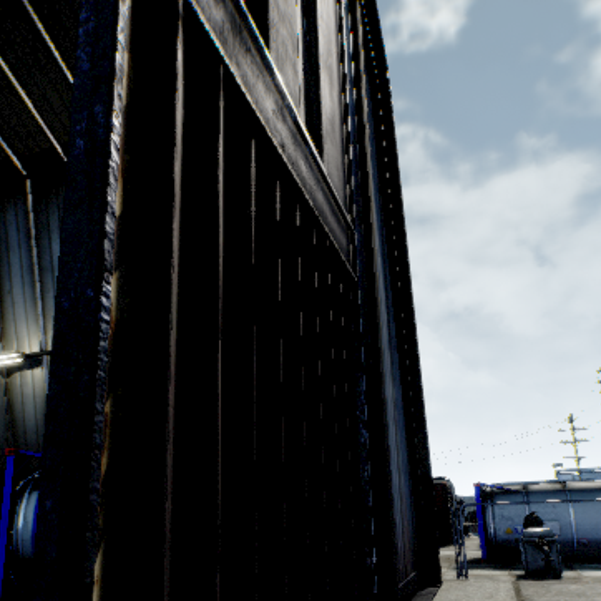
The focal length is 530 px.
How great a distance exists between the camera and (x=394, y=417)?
9.61 metres

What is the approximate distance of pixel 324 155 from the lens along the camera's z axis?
6205 mm

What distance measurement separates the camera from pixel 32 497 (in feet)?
32.8

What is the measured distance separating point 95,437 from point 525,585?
438 inches

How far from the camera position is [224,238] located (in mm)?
3492

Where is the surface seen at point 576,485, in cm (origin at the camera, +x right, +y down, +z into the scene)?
(1056, 711, 1936)

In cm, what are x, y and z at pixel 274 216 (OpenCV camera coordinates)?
(-20, -61, 424)

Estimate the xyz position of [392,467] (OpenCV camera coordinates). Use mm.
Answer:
(1570, 2875, 8745)

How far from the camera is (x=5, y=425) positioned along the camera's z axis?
14.9m

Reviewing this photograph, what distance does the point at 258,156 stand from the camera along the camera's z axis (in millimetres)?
4300

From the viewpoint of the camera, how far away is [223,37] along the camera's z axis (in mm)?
3812

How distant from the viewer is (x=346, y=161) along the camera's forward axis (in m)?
7.43

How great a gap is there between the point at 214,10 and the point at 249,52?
569 mm

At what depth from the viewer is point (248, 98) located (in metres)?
3.93

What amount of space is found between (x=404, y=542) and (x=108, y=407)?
823 centimetres

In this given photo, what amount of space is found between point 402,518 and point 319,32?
296 inches

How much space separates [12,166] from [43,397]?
6397 millimetres

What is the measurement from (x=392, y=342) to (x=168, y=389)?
862cm
